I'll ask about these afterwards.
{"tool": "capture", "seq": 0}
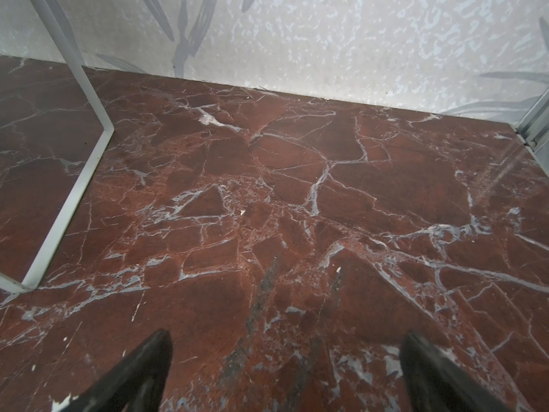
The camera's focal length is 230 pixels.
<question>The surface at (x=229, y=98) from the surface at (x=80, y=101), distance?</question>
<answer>About 0.215 m</answer>
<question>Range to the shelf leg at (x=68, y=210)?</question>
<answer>About 0.226 m</answer>
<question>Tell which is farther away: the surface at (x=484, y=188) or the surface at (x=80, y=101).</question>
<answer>The surface at (x=80, y=101)</answer>
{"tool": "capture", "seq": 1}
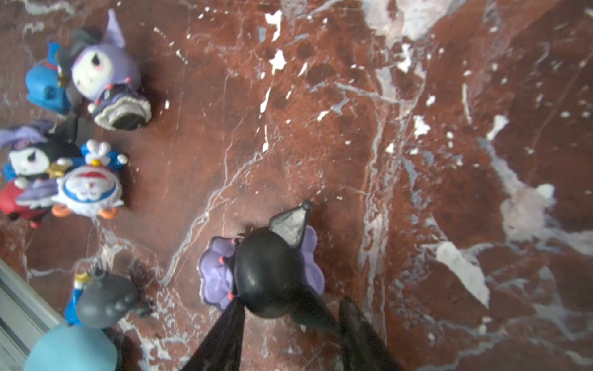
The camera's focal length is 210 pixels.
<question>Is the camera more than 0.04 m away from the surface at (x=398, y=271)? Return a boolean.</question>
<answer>True</answer>
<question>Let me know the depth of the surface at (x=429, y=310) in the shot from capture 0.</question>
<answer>About 0.173 m</answer>
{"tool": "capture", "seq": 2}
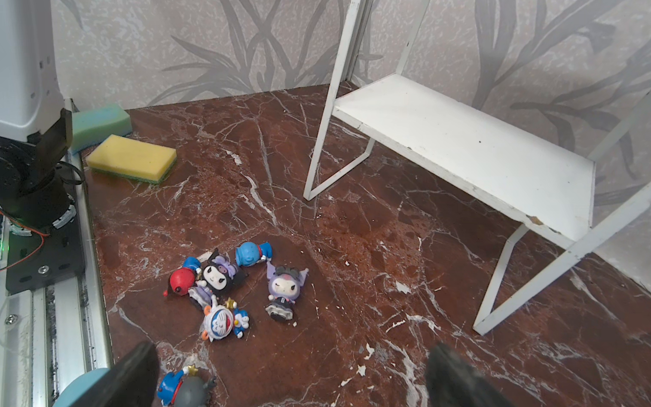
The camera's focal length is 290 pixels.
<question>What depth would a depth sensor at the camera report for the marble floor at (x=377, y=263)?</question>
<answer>About 0.435 m</answer>
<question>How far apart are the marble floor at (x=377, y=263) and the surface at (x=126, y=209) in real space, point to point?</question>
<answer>About 0.371 m</answer>
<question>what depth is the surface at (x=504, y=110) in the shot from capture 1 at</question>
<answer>About 0.087 m</answer>
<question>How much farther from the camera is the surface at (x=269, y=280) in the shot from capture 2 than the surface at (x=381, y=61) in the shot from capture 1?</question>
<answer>0.253 m</answer>
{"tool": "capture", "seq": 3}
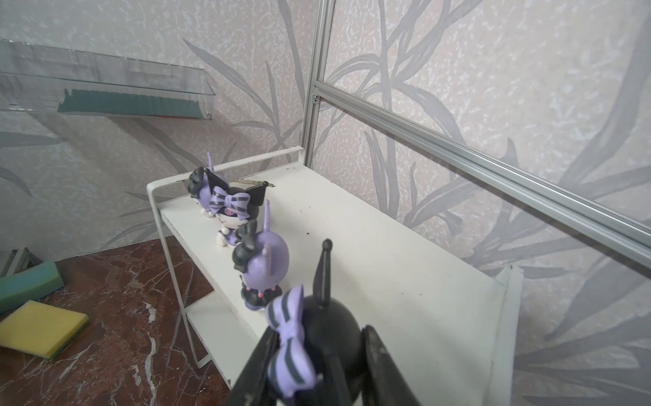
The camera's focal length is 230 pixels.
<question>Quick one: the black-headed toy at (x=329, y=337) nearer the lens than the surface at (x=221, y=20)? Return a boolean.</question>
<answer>True</answer>
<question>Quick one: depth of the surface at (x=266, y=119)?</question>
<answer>About 0.687 m</answer>
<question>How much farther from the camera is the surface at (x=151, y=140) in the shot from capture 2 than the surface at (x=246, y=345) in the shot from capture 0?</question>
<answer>0.338 m</answer>
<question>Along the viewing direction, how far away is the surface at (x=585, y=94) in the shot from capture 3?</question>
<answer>About 0.276 m</answer>
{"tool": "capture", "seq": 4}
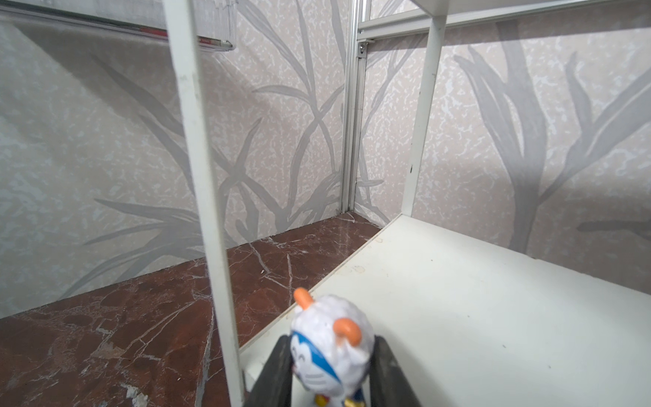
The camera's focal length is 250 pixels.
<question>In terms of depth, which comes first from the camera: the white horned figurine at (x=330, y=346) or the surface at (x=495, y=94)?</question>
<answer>The white horned figurine at (x=330, y=346)</answer>
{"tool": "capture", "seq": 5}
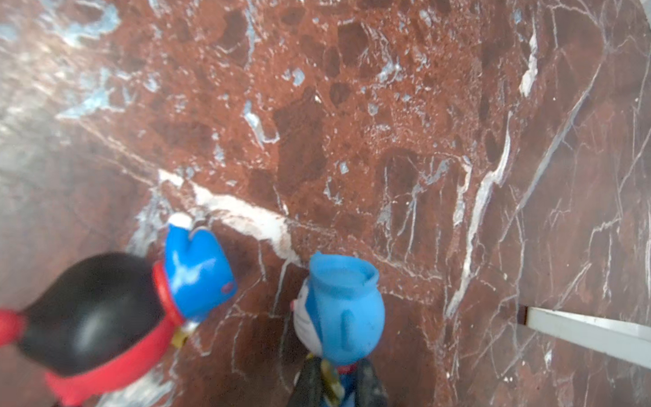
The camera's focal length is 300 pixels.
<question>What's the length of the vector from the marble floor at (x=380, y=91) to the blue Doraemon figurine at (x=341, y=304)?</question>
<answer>About 0.092 m</answer>
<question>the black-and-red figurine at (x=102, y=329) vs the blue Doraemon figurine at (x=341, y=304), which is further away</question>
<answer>The blue Doraemon figurine</answer>
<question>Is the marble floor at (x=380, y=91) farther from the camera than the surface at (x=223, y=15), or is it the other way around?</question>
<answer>The marble floor at (x=380, y=91)</answer>
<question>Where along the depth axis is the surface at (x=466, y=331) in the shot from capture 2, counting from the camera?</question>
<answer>About 0.397 m</answer>
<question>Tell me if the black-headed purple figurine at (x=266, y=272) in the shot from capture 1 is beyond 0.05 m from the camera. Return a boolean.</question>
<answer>True</answer>
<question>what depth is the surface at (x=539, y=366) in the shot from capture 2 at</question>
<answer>About 0.391 m</answer>
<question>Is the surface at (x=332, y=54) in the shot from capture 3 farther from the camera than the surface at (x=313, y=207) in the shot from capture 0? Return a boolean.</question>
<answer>True</answer>
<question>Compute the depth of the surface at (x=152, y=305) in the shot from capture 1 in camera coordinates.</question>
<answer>About 0.142 m</answer>
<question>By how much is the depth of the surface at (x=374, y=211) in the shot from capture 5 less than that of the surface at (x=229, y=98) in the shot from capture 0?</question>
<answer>0.230 m</answer>
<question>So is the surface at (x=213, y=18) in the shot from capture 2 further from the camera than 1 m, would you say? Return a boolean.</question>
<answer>False</answer>
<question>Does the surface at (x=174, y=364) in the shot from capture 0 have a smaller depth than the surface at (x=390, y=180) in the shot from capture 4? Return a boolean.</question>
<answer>True</answer>
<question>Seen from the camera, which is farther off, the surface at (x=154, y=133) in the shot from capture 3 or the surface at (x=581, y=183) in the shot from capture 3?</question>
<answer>The surface at (x=154, y=133) in the shot from capture 3</answer>
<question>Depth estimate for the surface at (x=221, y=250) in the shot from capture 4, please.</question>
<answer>About 0.086 m</answer>
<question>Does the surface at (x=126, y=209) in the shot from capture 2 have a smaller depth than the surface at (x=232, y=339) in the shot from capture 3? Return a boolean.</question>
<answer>False</answer>
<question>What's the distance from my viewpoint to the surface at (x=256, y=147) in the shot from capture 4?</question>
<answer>About 0.531 m</answer>
